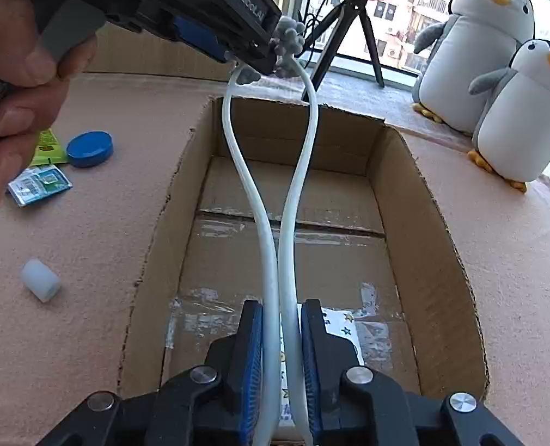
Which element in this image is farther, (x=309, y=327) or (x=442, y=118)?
(x=442, y=118)

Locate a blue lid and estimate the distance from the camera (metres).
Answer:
[91, 149], 0.287 metres

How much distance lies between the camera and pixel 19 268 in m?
0.197

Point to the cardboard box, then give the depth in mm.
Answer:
(432,228), 209 mm

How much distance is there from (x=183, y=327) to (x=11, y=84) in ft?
0.528

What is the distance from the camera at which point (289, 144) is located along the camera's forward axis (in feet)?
0.990

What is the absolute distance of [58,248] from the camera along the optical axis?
0.713 ft

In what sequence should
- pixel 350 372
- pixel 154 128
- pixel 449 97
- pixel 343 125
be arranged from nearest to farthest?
pixel 350 372
pixel 343 125
pixel 154 128
pixel 449 97

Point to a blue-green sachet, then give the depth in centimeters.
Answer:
(40, 184), 24.5 centimeters

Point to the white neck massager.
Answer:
(292, 209)

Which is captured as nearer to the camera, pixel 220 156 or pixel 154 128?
pixel 220 156

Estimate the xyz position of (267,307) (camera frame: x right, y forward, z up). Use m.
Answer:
(-0.003, 0.118, -0.030)

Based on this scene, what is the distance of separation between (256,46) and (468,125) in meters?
0.433

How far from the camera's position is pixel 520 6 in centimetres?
31.7

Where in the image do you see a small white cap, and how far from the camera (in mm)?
[41, 280], 184 mm

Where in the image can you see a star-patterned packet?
(350, 326)

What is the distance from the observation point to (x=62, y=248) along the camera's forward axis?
0.714ft

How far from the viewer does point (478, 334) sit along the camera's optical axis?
0.473 feet

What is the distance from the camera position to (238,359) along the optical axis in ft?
0.281

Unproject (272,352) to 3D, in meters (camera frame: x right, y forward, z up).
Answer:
(-0.001, 0.109, -0.044)

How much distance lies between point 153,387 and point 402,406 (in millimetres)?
132

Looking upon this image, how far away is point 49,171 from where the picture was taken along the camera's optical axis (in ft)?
0.863

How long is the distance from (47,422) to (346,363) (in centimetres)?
17.4
